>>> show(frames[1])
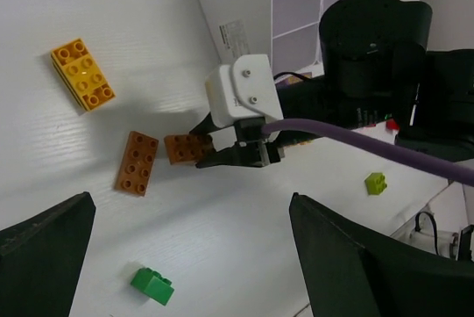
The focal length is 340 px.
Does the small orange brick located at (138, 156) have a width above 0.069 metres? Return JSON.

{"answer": false}

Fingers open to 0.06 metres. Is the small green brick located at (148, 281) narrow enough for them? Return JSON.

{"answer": true}

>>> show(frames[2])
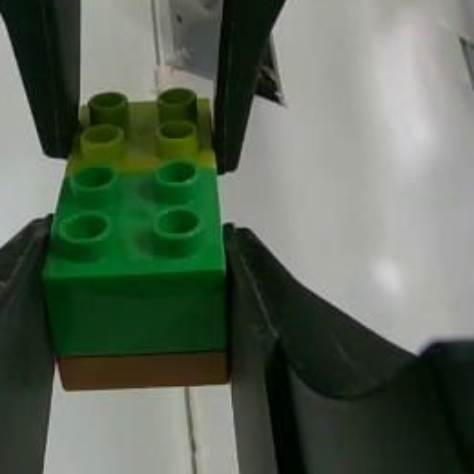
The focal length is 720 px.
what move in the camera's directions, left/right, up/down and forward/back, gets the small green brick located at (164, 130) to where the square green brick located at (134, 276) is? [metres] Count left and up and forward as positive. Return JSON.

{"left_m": 0.00, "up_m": -0.03, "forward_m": -0.03}

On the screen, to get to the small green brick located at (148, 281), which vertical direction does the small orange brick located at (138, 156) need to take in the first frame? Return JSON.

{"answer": "down"}

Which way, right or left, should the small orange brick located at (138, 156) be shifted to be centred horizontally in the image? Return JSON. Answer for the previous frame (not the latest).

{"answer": "right"}

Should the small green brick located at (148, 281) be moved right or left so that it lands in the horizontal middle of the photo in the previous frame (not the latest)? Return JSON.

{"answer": "right"}

